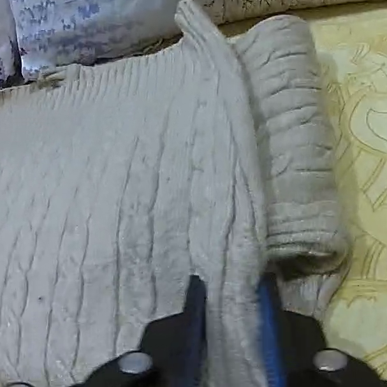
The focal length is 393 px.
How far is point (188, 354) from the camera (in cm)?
8.5
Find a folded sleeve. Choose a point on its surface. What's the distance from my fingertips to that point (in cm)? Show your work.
Where the fingertips would meet: pixel (236, 301), depth ≈ 12.9 cm
Folded sleeve: pixel (292, 134), depth ≈ 15.0 cm
Ahead = object depth - fingertip depth = 15.0 - 12.9 = 2.1 cm
Right of the fingertips ≈ 2.2 cm
Down from the fingertips ≈ -5.9 cm
Total distance = √(ahead² + right² + down²) = √(2.1² + 2.2² + (-5.9)²) = 6.6 cm
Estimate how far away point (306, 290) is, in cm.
12.8
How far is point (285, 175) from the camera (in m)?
0.139
